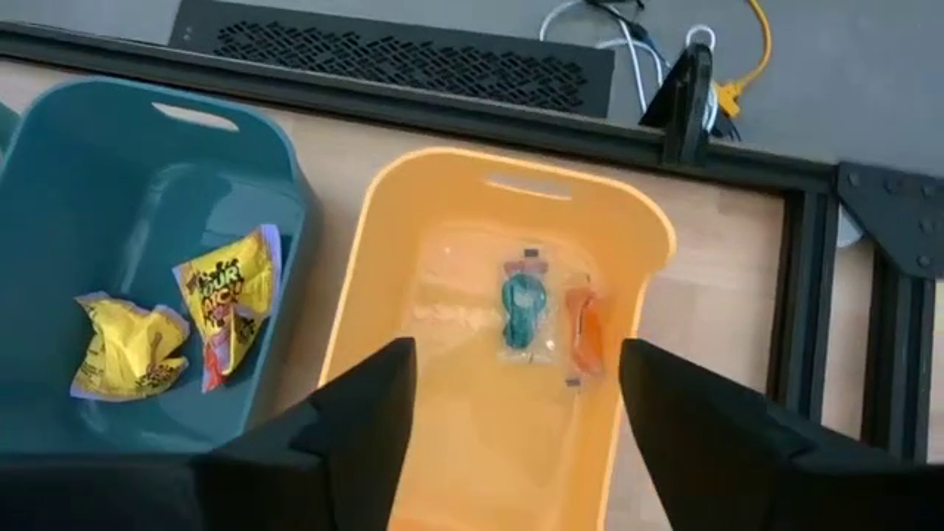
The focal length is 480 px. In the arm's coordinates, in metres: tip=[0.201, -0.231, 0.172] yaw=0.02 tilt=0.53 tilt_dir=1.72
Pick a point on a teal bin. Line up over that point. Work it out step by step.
Teal bin: at (142, 182)
Where the gripper would land: (516, 352)
Error right in the picture ≈ -0.234 m
Error up in the picture ≈ 0.106 m
Picture right, in the arm's axes = (cos(yaw), sin(yaw)) = (cos(0.02), sin(0.02)) = (1.000, 0.020)
Picture up, in the arm's axes = (-sin(yaw), cos(yaw)) = (-0.020, 1.000)
Move = error right × picture right + error up × picture up = -0.234 × (1.000, 0.020) + 0.106 × (-0.020, 1.000) = (-0.236, 0.101) m
Goal = tip + move = (0.201, -0.231) + (-0.236, 0.101) = (-0.035, -0.130) m
Length of the move = √((-0.236)² + 0.101²) = 0.257 m
Already lined up (within 0.02 m)? 0.257 ≥ 0.02, so no
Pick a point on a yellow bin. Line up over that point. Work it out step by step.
Yellow bin: at (512, 443)
Where the gripper would land: (516, 352)
Error right in the picture ≈ -0.003 m
Error up in the picture ≈ -0.051 m
Picture right, in the arm's axes = (cos(yaw), sin(yaw)) = (cos(0.02), sin(0.02)) = (1.000, 0.020)
Picture up, in the arm's axes = (-sin(yaw), cos(yaw)) = (-0.020, 1.000)
Move = error right × picture right + error up × picture up = -0.003 × (1.000, 0.020) + (-0.051) × (-0.020, 1.000) = (-0.002, -0.051) m
Goal = tip + move = (0.201, -0.231) + (-0.002, -0.051) = (0.199, -0.282) m
Length of the move = √((-0.002)² + (-0.051)²) = 0.051 m
Already lined up (within 0.02 m)? 0.051 ≥ 0.02, so no
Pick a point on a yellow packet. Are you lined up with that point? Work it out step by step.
Yellow packet: at (129, 369)
Where the gripper would land: (516, 352)
Error right in the picture ≈ -0.212 m
Error up in the picture ≈ -0.010 m
Picture right, in the arm's axes = (cos(yaw), sin(yaw)) = (cos(0.02), sin(0.02)) = (1.000, 0.020)
Picture up, in the arm's axes = (-sin(yaw), cos(yaw)) = (-0.020, 1.000)
Move = error right × picture right + error up × picture up = -0.212 × (1.000, 0.020) + (-0.010) × (-0.020, 1.000) = (-0.212, -0.014) m
Goal = tip + move = (0.201, -0.231) + (-0.212, -0.014) = (-0.011, -0.245) m
Length of the move = √((-0.212)² + (-0.014)²) = 0.212 m
Lined up (within 0.02 m)? 0.212 ≥ 0.02, so no
